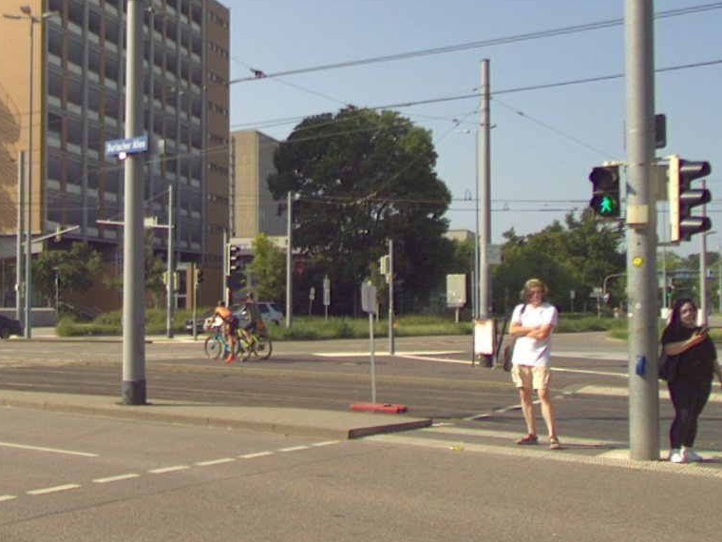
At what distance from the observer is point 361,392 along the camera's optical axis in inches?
737

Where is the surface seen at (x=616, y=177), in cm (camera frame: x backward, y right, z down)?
(-1067, 254, -94)

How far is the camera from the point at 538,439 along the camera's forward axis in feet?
37.4

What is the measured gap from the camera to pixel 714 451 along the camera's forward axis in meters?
11.5

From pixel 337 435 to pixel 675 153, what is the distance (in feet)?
14.8

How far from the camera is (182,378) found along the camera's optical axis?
21384mm

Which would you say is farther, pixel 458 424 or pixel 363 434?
pixel 458 424

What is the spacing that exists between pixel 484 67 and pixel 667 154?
52.1 ft

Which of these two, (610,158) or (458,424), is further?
(458,424)

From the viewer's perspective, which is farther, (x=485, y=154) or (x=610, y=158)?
(x=485, y=154)

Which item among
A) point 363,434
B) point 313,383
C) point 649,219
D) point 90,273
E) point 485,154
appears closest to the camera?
point 649,219

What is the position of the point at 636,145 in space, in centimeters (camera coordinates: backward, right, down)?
(-1051, 269, -123)

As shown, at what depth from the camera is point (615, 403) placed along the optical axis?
17.4m

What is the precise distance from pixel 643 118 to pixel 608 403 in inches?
315

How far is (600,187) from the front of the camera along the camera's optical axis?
10669 mm

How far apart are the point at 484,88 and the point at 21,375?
1375 cm

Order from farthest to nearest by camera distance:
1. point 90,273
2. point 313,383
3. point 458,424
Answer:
point 90,273 > point 313,383 > point 458,424

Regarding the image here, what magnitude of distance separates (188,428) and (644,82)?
20.5ft

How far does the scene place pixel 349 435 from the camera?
36.0ft

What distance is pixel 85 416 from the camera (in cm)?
1280

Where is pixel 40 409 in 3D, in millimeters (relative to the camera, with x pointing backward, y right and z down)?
(-13347, -4681, 1997)

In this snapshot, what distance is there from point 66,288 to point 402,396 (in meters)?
61.4

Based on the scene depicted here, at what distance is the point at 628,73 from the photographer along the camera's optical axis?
34.7ft
